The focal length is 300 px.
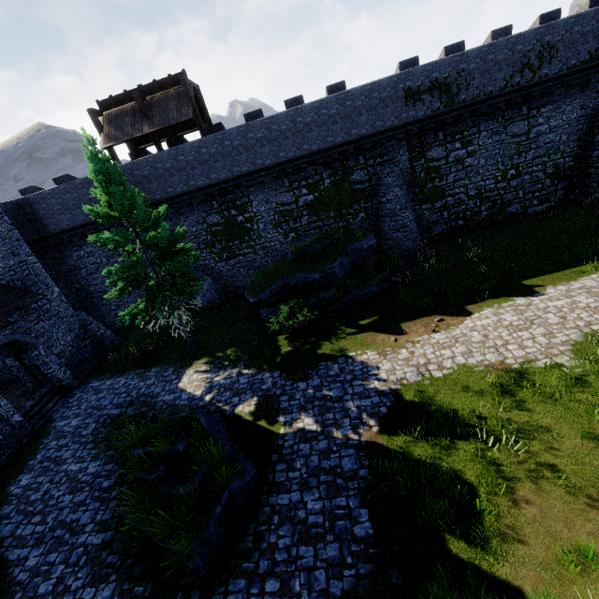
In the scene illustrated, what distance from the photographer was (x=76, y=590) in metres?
7.45

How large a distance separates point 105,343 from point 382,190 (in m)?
20.8

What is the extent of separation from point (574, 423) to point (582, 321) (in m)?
4.93

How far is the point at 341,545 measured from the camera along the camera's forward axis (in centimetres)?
664

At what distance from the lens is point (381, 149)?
1873cm

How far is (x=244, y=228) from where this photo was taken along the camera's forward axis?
2092cm

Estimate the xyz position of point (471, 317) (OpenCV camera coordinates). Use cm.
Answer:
(725, 77, 1264)

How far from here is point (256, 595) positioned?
6090 mm

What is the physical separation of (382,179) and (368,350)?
12.2 metres

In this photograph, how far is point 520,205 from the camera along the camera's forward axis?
67.5 feet

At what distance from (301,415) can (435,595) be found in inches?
220

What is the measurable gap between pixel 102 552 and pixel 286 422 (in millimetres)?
5961

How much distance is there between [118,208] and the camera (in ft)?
41.0

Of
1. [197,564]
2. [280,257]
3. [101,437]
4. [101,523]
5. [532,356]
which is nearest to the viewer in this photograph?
[197,564]

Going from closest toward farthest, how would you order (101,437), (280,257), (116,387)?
(101,437) → (116,387) → (280,257)

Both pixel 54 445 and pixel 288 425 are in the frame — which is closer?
pixel 288 425

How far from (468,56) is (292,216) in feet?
42.9

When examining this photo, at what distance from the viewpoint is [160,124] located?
1784 cm

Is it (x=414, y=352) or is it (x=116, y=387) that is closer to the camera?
(x=414, y=352)

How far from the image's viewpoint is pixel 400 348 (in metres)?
12.1

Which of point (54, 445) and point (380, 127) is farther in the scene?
point (380, 127)

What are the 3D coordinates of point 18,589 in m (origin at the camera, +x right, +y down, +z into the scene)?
(-7.43, 7.65, 7.91)

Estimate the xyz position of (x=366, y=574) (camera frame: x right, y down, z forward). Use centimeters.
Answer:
(136, 556, 607)
